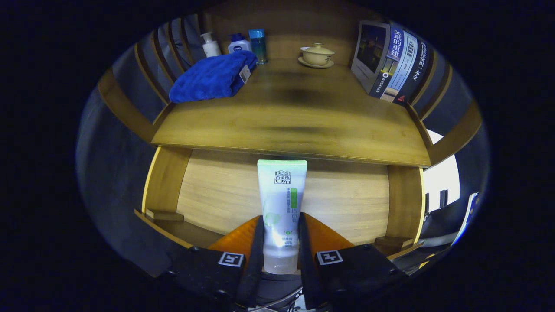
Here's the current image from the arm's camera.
Is the camera more than 50 centimetres away from pixel x=231, y=134? (Y/N)
N.
how much deeper in the frame is pixel x=235, y=180 than pixel x=283, y=217
Round it. Say it as you would aloud.
Eighteen centimetres.
If I'm looking through this camera, how far away is pixel x=294, y=203? Round it. Say it as you would aloud.
Twelve centimetres.
What distance separates pixel x=278, y=165 from the camera? Round it. Say it as you would aloud.
Twelve centimetres.
Which of pixel x=264, y=117 and pixel x=306, y=73 is the camera farther from?
Pixel x=306, y=73.
Please give distance of pixel x=283, y=217 from pixel x=231, y=134. Round it. Say it as you would aloud.
Seventeen centimetres.
